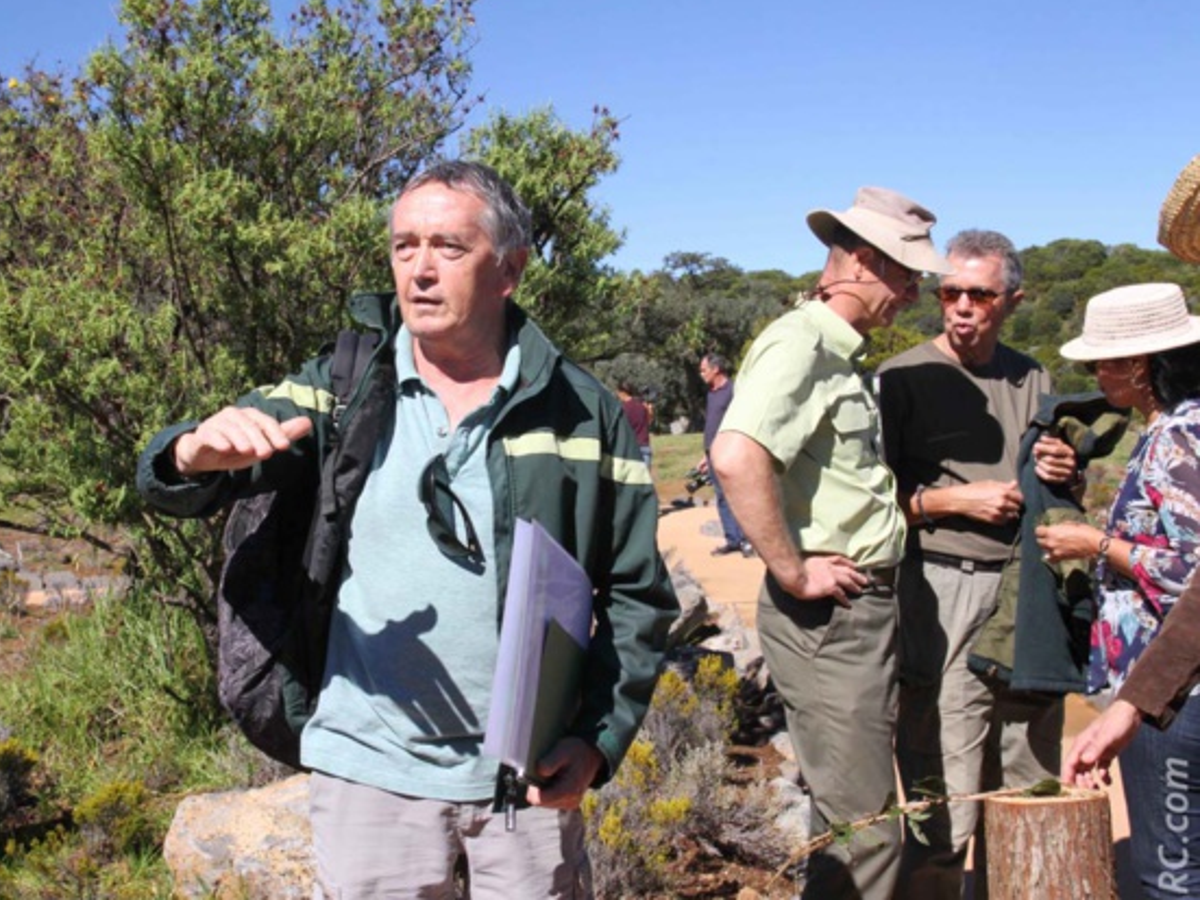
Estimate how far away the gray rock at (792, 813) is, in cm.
457.4
